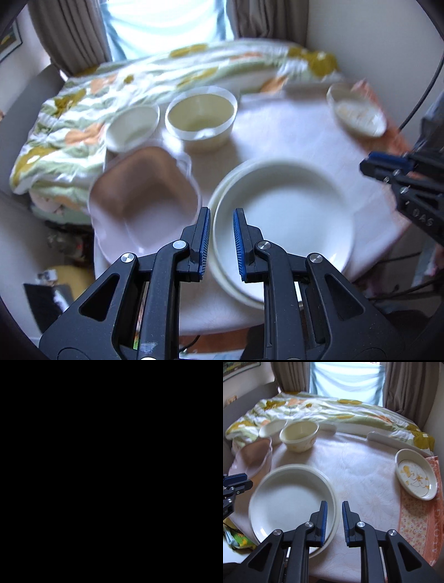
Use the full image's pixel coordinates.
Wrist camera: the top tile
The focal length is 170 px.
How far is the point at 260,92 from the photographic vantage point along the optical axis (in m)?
0.657

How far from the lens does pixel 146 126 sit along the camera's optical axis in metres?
0.308

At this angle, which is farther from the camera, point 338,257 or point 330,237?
point 330,237

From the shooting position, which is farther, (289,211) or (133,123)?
(133,123)

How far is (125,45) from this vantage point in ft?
3.203

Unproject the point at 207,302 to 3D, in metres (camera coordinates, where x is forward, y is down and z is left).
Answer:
(0.164, 0.163, 0.018)

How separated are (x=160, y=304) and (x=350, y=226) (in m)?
0.242

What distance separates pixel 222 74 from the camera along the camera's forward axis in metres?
0.592

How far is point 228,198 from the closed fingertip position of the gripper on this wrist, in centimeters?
6.6

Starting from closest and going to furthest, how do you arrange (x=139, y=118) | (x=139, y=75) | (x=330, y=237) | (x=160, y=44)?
(x=330, y=237) → (x=139, y=118) → (x=139, y=75) → (x=160, y=44)

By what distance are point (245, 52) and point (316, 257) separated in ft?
3.439

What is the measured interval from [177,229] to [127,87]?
2.829 feet

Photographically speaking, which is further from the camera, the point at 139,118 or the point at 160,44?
the point at 160,44

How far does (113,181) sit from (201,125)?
17.9cm

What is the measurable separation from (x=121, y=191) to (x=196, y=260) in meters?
0.206

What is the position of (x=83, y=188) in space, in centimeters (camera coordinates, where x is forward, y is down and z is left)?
(43.0, 6.0, 46.2)

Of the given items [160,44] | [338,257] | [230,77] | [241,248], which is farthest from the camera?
[160,44]

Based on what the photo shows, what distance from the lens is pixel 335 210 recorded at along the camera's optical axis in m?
0.197

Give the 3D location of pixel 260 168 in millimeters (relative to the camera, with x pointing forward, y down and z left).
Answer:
(204, -2, -47)

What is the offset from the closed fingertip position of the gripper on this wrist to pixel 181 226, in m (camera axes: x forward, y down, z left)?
(0.086, 0.040, 0.054)

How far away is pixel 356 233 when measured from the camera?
18.8 cm

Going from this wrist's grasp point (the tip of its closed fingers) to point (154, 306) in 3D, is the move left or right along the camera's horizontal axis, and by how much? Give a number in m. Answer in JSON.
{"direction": "left", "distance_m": 0.023}

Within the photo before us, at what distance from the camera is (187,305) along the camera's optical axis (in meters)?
0.162

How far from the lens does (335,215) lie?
0.198 m

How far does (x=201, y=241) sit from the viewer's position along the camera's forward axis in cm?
8.4

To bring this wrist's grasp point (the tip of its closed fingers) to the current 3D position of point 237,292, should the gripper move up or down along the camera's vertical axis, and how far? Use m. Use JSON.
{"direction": "down", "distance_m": 0.101}

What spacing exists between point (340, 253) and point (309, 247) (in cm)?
4.7
